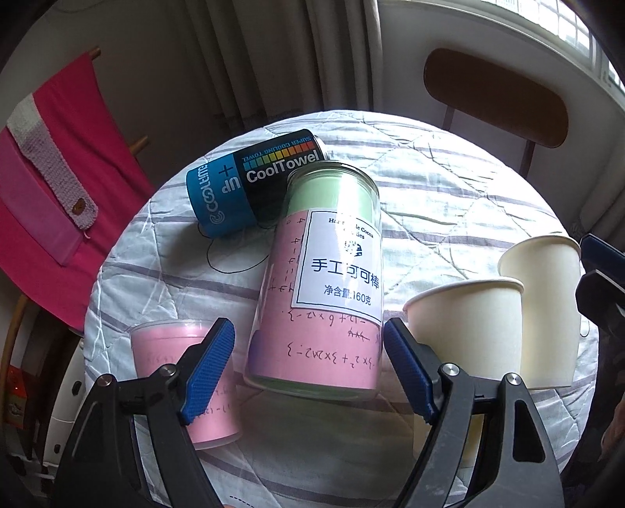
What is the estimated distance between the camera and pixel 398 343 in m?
0.091

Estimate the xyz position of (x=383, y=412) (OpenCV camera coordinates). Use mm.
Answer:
(45, 91, 115)

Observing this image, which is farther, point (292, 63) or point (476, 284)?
point (292, 63)

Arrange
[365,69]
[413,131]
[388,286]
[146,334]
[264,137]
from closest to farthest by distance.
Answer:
1. [146,334]
2. [388,286]
3. [413,131]
4. [264,137]
5. [365,69]

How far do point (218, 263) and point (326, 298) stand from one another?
4.84 inches

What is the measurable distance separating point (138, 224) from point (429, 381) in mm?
317

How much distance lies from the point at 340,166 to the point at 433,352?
12.0 centimetres

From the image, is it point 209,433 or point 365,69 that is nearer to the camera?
point 209,433

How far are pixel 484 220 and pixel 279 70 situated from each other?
0.850m

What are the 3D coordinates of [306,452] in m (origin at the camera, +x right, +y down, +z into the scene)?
(0.000, 0.115, 0.107)

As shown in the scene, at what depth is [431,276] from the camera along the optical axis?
0.155 metres

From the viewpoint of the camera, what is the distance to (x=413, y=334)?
0.096 m

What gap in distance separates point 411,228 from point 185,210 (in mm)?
224

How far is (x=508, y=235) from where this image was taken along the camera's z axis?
158 millimetres

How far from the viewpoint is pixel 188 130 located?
40.05 inches

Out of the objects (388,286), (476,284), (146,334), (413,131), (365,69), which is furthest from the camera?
(365,69)

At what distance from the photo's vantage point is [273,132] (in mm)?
295

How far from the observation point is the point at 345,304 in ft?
0.322

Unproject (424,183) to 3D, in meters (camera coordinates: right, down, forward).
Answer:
(0.112, -0.071, 0.203)

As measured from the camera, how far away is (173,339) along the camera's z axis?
0.103m

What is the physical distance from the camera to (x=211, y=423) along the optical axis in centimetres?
8.9

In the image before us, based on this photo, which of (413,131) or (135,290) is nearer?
(135,290)

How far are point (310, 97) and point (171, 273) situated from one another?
76.7 cm
